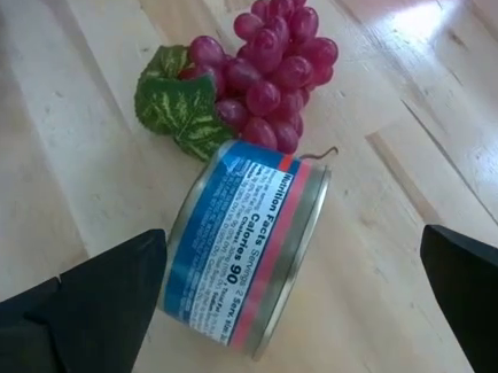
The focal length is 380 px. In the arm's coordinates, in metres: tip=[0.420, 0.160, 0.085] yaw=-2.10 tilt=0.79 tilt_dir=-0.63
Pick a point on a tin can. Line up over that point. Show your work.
Tin can: pixel (244, 263)
Where the gripper would land: (296, 257)
Error right in the image ≈ -0.016 m
Error up in the image ≈ -0.002 m
Image right, in the arm's axes = (cos(yaw), sin(yaw)) = (cos(-2.10), sin(-2.10)) = (-0.505, -0.863)
Image up, in the arm's axes = (-sin(yaw), cos(yaw)) = (0.863, -0.505)
Move = error right * image right + error up * image up = -0.016 * (-0.505, -0.863) + (-0.002) * (0.863, -0.505) = (0.006, 0.015) m
New position = tip + move = (0.420, 0.160) + (0.006, 0.015) = (0.426, 0.175) m
Length of the move = sqrt(0.006^2 + 0.015^2) = 0.016 m
Lined up already (within 0.02 m)? 0.016 < 0.02, so yes
